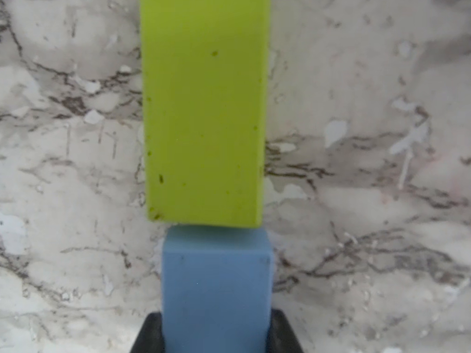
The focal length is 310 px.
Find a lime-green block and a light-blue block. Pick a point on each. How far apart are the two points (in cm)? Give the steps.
Lime-green block: at (203, 153), depth ≈ 7.6 cm
Light-blue block: at (215, 259), depth ≈ 7.6 cm
Difference across the image ≈ 2.4 cm
Depth difference = 7.6 - 7.6 = 0.0 cm
Distance = √(difference across the image² + depth difference²) = √(2.4² + 0.0²) = 2.4 cm
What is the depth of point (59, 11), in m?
0.090
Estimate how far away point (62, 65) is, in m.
0.093
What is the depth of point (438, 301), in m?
0.089
